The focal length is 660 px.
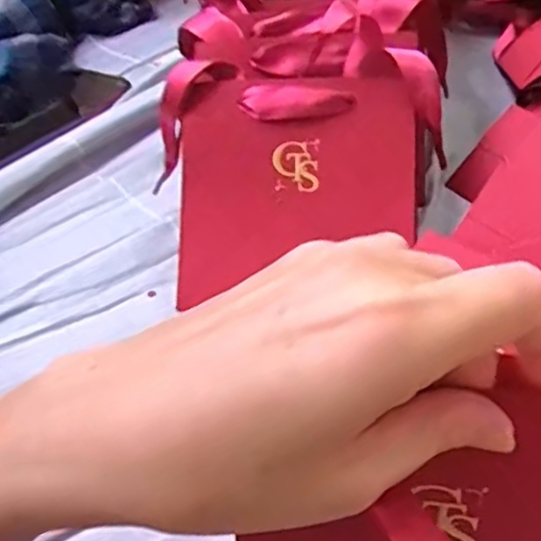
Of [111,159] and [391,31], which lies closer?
[391,31]

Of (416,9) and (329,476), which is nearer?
(329,476)

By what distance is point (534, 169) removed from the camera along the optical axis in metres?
0.344

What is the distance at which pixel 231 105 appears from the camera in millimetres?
419

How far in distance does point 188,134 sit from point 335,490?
1.021 ft

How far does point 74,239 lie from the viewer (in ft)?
1.484

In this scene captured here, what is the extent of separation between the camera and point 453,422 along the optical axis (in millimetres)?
172

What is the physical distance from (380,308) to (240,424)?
3.8cm

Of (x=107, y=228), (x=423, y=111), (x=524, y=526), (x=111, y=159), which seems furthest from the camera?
(x=111, y=159)

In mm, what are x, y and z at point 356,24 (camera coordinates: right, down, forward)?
(53, -148, 416)

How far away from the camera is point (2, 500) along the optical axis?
15.6cm

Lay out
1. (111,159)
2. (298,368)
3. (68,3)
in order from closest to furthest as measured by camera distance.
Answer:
(298,368) → (111,159) → (68,3)

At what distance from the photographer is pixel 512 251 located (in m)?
0.323

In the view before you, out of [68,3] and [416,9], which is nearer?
[416,9]

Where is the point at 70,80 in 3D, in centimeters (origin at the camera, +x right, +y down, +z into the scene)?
(-17.7, -16.7, 61.2)

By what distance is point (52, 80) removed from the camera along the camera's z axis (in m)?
0.597

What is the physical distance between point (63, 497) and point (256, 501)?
44mm

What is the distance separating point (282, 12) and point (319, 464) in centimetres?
36.9

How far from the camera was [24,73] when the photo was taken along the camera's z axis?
571 millimetres

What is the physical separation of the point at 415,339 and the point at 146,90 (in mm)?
465

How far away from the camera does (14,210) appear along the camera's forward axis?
467mm

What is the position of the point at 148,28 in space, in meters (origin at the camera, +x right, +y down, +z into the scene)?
(-0.119, -0.235, 0.677)

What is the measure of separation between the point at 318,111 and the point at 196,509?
0.304 meters
